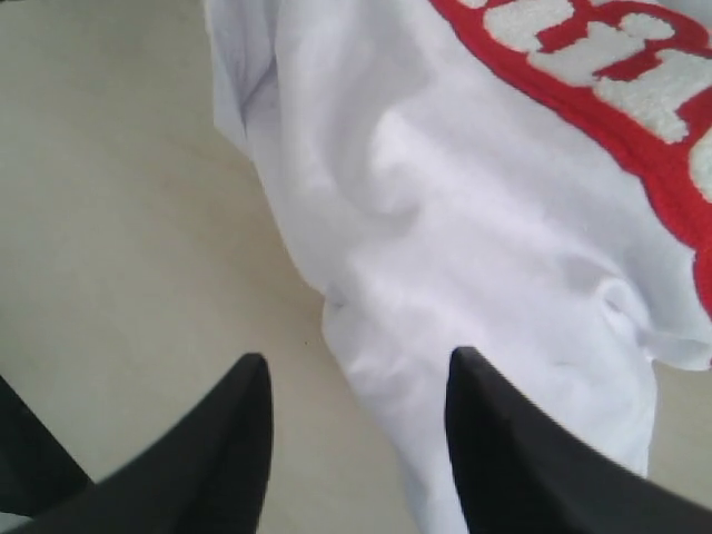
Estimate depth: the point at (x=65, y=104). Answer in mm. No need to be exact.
The camera is separated from the point at (x=65, y=104) by 397mm.
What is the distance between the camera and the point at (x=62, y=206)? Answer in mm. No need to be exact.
The point at (x=62, y=206) lies at roughly 395mm from the camera.
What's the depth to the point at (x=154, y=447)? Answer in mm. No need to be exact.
The depth at the point at (x=154, y=447) is 80mm.
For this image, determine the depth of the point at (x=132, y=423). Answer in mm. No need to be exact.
The distance from the camera to the point at (x=132, y=423) is 355mm.
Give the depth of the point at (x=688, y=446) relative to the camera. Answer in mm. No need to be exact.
Along the camera's viewing axis, the point at (x=688, y=446) is 219mm out.
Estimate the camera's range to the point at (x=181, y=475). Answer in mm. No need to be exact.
The point at (x=181, y=475) appears at a camera distance of 72mm.
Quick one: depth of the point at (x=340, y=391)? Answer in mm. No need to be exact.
The camera is separated from the point at (x=340, y=391) by 289mm.
